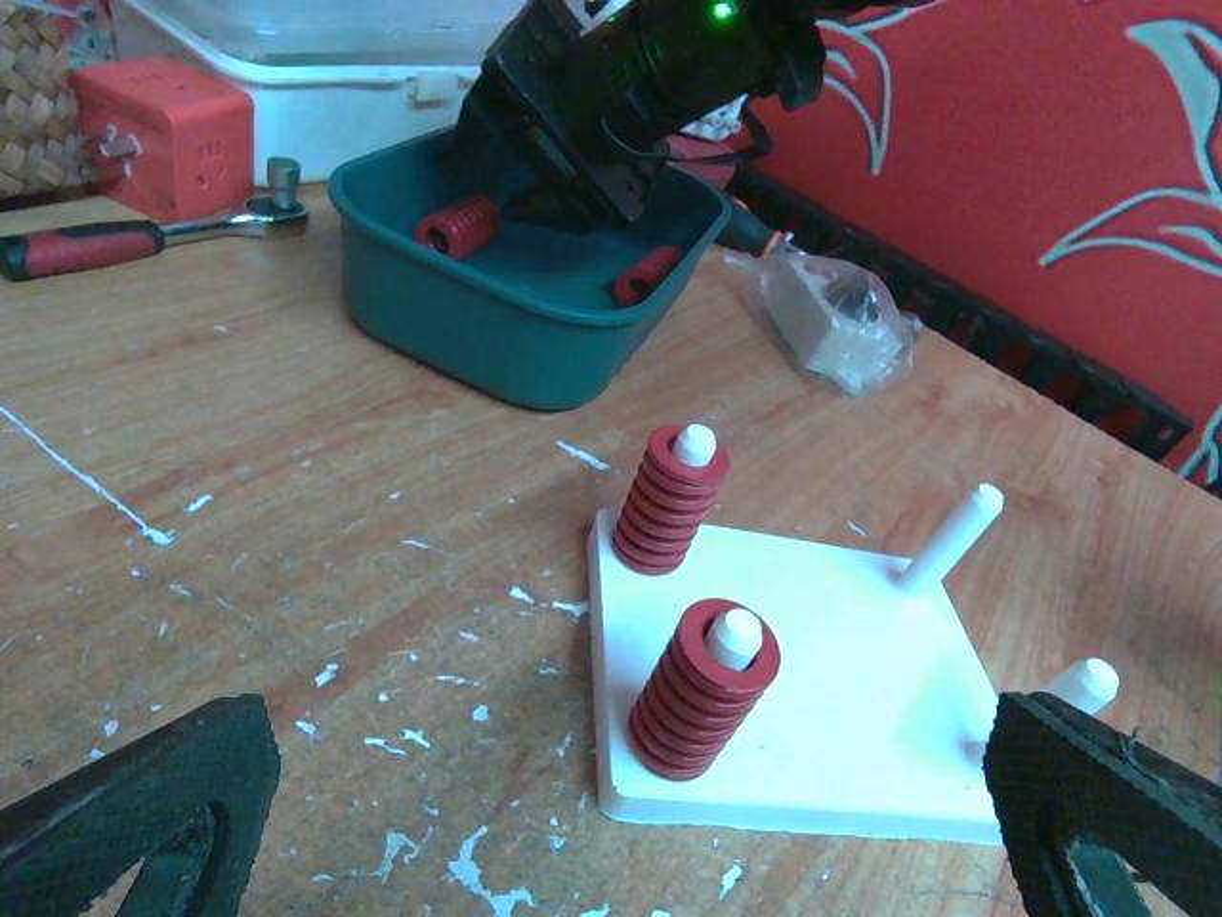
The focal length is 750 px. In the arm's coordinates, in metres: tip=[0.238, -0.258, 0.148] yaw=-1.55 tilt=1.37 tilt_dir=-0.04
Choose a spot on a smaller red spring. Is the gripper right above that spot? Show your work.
Smaller red spring: pixel (694, 705)
Where the gripper would land: below the image
Error right in the image ≈ 0.040 m
Error up in the image ≈ 0.065 m
Image right, in the arm's axes = (cos(yaw), sin(yaw)) = (cos(-1.55), sin(-1.55)) = (0.021, -1.000)
Image up, in the arm's axes = (-sin(yaw), cos(yaw)) = (1.000, 0.021)
Move = error right × image right + error up × image up = 0.040 × (0.021, -1.000) + 0.065 × (1.000, 0.021) = (0.066, -0.039) m
Goal = tip + move = (0.238, -0.258) + (0.066, -0.039) = (0.304, -0.297) m
Length of the move = √(0.066² + (-0.039)²) = 0.077 m
Lined up (within 0.02 m)? 0.077 ≥ 0.02, so no
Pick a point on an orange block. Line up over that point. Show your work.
Orange block: pixel (176, 128)
Where the gripper would land: below the image
Error right in the image ≈ -0.210 m
Error up in the image ≈ 0.324 m
Image right, in the arm's axes = (cos(yaw), sin(yaw)) = (cos(-1.55), sin(-1.55)) = (0.021, -1.000)
Image up, in the arm's axes = (-sin(yaw), cos(yaw)) = (1.000, 0.021)
Move = error right × image right + error up × image up = -0.210 × (0.021, -1.000) + 0.324 × (1.000, 0.021) = (0.320, 0.217) m
Goal = tip + move = (0.238, -0.258) + (0.320, 0.217) = (0.558, -0.041) m
Length of the move = √(0.320² + 0.217²) = 0.387 m
Lined up before moving (within 0.02 m)? 0.387 ≥ 0.02, so no
